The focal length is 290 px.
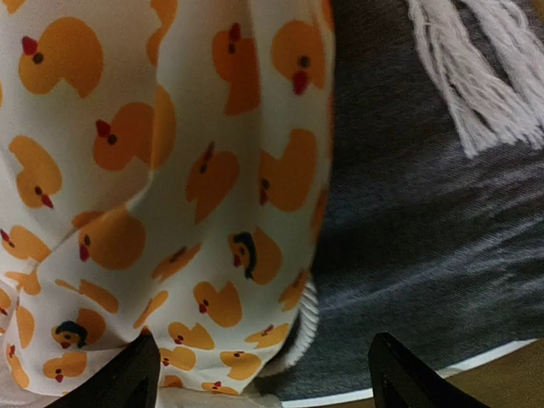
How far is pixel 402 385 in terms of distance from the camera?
0.07 meters

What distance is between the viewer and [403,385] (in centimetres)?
6.7

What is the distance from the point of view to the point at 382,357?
8.1 cm

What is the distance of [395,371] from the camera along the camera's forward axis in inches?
2.86

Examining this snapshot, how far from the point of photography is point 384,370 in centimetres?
8.0
